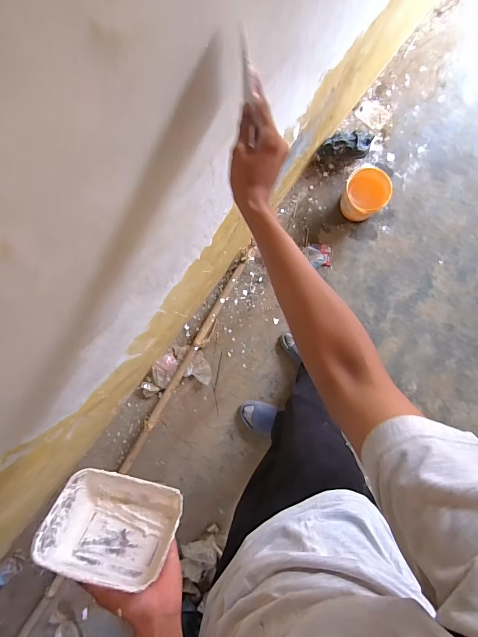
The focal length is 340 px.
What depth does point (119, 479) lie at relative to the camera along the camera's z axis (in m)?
0.494

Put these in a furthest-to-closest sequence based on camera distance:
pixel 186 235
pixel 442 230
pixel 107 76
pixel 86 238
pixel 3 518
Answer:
pixel 442 230 → pixel 3 518 → pixel 186 235 → pixel 86 238 → pixel 107 76

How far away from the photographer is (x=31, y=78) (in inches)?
10.87

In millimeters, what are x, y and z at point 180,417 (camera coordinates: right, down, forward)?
(-245, 416, 1450)

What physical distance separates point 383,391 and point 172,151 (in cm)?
44.3

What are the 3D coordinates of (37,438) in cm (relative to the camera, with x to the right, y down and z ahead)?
(-49.2, 29.2, 83.9)

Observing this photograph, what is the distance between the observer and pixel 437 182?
52.07 inches

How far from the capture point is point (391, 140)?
1341 mm

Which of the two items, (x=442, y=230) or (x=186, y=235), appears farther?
(x=442, y=230)

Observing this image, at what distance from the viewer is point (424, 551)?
0.758 feet

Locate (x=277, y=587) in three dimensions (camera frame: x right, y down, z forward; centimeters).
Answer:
(4.6, 31.8, 40.7)

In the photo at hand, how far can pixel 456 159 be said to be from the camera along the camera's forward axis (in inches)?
52.31

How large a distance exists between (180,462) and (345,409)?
4.173ft

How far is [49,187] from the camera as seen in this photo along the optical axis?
36.0 cm

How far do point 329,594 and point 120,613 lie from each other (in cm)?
24.9

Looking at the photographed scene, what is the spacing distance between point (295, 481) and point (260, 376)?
812 millimetres

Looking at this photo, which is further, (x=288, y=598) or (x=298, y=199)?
(x=298, y=199)

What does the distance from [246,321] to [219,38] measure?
3.475 ft

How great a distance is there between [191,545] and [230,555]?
100.0cm

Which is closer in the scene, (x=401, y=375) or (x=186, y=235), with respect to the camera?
(x=186, y=235)

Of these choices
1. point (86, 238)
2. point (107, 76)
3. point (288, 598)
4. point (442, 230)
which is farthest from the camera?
point (442, 230)

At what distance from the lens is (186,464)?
57.48 inches

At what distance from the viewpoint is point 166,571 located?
17.77 inches
